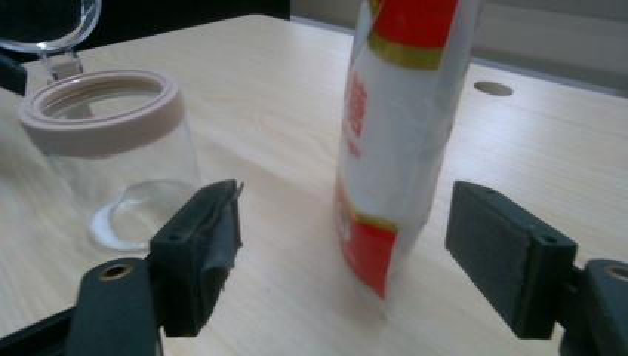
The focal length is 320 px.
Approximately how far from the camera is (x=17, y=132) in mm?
328

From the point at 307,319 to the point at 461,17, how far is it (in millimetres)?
156

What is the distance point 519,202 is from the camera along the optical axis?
0.247m

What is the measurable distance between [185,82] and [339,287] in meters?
0.356

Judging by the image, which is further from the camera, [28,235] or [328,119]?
[328,119]

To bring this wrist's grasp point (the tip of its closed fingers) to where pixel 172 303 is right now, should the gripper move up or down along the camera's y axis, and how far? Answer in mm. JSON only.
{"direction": "down", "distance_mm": 20}

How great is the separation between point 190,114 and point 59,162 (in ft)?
0.670

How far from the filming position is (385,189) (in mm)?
133

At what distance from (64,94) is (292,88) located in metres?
0.264

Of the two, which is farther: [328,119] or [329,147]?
[328,119]

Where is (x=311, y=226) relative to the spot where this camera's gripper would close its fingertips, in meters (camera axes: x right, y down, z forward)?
(-0.010, 0.028, 0.116)

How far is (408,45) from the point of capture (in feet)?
0.330

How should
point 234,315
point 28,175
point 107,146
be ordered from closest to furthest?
point 107,146 < point 234,315 < point 28,175

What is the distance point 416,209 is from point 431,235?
0.100 metres

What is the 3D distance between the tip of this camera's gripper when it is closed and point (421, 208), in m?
0.043

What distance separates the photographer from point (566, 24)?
45.47 inches

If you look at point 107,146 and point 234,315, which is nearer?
point 107,146

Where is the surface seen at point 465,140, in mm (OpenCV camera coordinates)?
(151, -37, 319)

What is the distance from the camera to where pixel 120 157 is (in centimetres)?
16.5

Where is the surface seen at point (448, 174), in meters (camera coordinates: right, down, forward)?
(0.116, -0.003, 0.277)

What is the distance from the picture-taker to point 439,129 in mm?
113

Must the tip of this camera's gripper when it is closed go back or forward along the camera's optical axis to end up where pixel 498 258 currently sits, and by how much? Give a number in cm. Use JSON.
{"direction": "back", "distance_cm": 3.5}

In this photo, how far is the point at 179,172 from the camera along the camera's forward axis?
201 mm

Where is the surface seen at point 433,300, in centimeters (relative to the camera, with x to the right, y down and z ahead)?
(6.9, 7.0, 18.4)

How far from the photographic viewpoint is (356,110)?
13.5 cm

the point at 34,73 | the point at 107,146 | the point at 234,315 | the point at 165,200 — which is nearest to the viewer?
the point at 107,146

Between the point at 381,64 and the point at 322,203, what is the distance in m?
0.148
